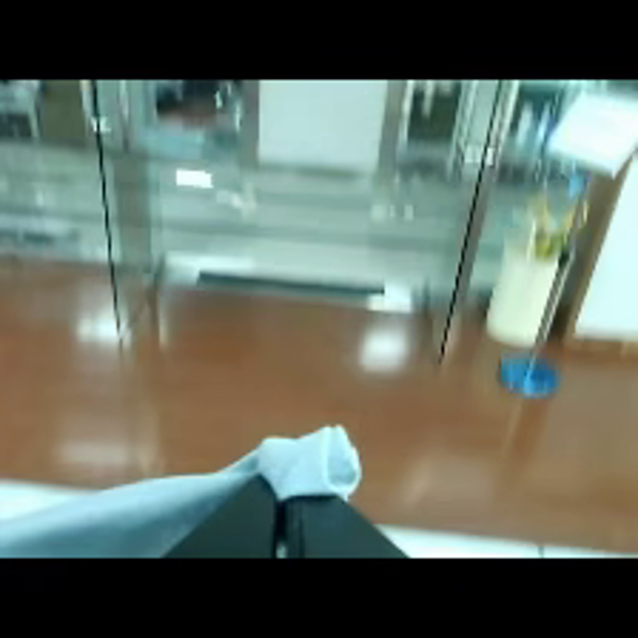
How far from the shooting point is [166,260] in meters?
1.601
